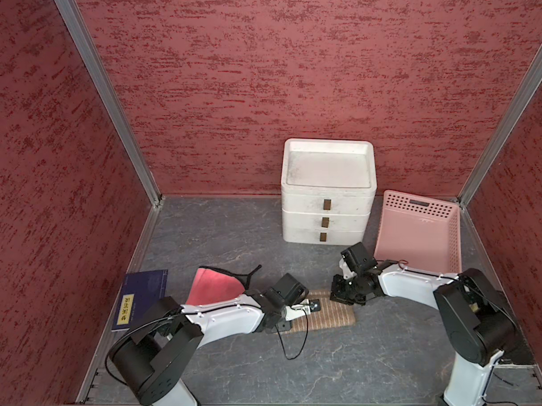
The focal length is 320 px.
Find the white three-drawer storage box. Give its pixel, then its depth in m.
(329, 187), 0.916 m
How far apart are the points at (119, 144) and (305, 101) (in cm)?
61.0
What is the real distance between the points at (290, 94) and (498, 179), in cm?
73.8
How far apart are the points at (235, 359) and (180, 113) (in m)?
0.746
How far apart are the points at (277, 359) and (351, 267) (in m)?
0.315
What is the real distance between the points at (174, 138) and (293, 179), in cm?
44.0
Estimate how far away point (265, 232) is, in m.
1.130
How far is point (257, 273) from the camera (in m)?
1.022
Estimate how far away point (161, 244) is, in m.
1.093
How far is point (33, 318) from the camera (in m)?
0.693
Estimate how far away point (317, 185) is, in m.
0.928
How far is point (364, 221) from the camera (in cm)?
99.8
